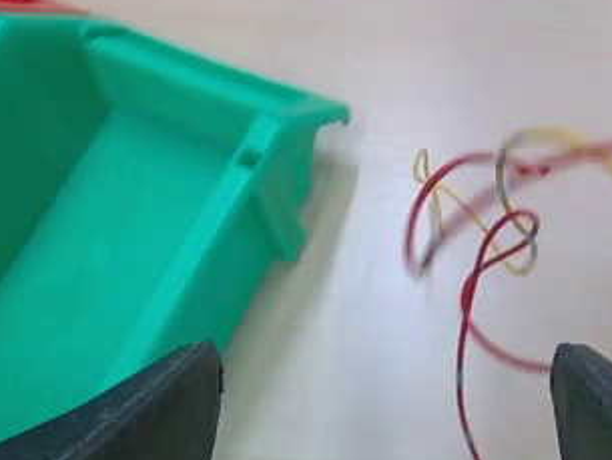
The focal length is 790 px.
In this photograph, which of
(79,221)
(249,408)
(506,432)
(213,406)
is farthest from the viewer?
(79,221)

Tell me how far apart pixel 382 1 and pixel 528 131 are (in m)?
0.097

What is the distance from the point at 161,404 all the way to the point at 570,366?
0.067 meters

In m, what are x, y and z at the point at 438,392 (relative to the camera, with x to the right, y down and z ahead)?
(0.051, 0.062, 0.294)

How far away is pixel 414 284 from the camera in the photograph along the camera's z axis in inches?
12.33

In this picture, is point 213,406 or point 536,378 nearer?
point 213,406

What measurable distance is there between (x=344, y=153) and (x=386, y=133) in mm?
20

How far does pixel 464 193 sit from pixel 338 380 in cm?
9.4

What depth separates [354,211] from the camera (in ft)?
1.085

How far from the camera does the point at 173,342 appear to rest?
252 mm

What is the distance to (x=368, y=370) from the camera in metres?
0.302

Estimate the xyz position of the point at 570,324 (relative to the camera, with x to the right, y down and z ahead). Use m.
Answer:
(0.103, 0.037, 0.295)

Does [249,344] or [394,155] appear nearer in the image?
[249,344]

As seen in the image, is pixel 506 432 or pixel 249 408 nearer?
pixel 506 432

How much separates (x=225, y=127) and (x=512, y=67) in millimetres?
129

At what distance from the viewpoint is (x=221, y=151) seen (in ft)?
1.139

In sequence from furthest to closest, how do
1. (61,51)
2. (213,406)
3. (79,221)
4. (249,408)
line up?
(79,221)
(61,51)
(249,408)
(213,406)

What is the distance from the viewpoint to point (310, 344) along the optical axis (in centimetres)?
31.0

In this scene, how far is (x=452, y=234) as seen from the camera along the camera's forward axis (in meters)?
0.319

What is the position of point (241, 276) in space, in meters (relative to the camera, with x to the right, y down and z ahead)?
(-0.023, 0.017, 0.293)

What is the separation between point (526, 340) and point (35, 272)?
202 mm

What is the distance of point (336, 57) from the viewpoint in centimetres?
36.4

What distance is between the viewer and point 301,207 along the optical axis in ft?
1.097
